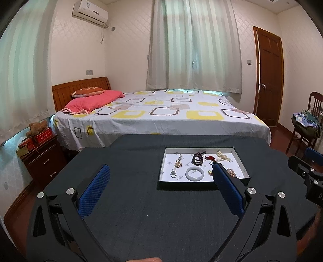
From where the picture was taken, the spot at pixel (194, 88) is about 1.947 m away.
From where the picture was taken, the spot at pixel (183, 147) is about 0.546 m away.
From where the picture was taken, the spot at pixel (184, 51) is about 1.691 m away.
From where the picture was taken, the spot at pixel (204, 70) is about 1.762 m away.
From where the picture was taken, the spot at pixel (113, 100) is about 1.566 m away.
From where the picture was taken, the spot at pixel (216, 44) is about 1.525 m away.
